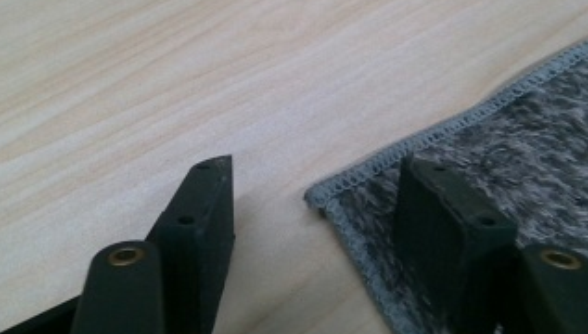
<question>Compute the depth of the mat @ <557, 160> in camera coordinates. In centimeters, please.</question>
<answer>Roughly 12.0 centimeters</answer>
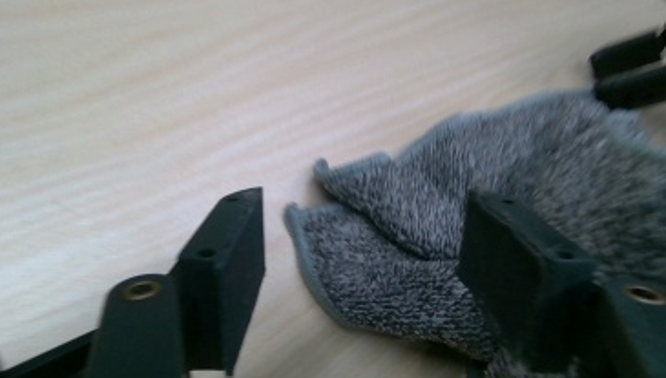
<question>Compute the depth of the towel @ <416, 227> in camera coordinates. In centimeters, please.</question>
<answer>Roughly 16.6 centimeters</answer>
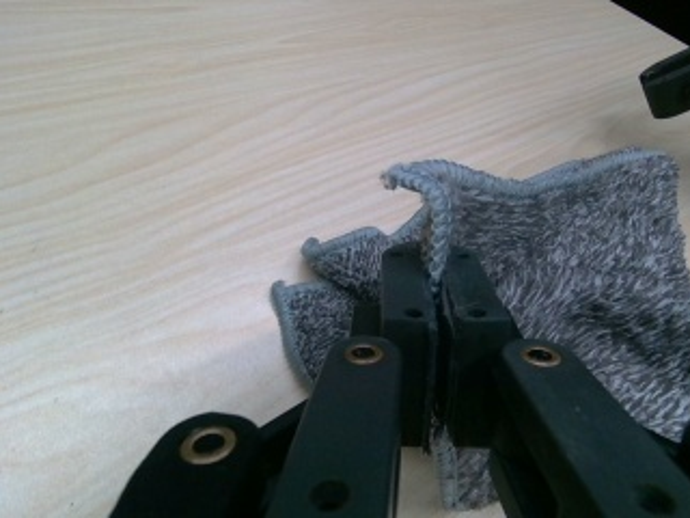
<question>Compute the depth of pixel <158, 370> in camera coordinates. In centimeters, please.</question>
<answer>Roughly 16.2 centimeters</answer>
